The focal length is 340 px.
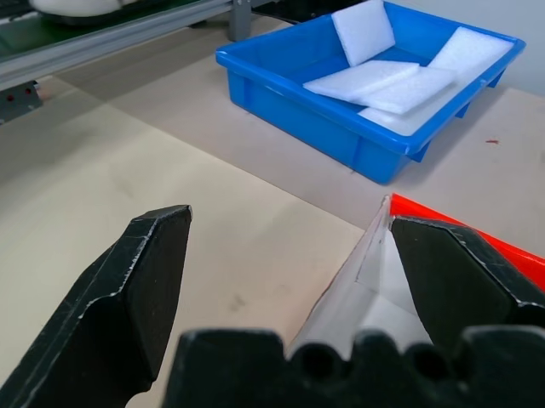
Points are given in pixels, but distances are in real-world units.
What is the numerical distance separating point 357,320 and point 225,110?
28.1 cm

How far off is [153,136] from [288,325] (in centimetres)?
24.3

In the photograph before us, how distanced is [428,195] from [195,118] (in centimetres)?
25.4

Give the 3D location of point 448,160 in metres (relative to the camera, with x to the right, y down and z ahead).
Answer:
(0.180, -0.041, 0.333)

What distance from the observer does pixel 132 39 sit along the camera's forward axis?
401 mm

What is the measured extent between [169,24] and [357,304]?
420 millimetres

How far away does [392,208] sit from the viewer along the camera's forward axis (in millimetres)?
191

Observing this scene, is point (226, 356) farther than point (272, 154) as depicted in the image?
No

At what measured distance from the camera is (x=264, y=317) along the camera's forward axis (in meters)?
0.208

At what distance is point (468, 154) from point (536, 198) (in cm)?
7.3

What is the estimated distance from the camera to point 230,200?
287mm

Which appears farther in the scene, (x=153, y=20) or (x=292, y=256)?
(x=153, y=20)

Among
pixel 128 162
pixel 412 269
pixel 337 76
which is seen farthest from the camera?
pixel 337 76

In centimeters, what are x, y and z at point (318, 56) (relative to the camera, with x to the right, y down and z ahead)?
(7.2, -21.2, 48.6)

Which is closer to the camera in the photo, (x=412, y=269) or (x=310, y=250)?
(x=412, y=269)

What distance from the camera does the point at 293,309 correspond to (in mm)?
212

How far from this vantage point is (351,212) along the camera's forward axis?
0.923 feet

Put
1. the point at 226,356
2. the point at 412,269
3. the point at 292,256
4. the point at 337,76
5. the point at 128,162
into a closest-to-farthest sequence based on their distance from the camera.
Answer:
the point at 226,356 → the point at 412,269 → the point at 292,256 → the point at 128,162 → the point at 337,76

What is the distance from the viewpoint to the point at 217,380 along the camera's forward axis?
0.145ft

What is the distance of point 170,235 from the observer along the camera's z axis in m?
0.081

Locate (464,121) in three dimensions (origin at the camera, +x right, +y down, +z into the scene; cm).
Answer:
(22.7, -9.2, 38.4)

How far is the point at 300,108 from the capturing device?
320 mm

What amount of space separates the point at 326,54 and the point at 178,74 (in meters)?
0.219
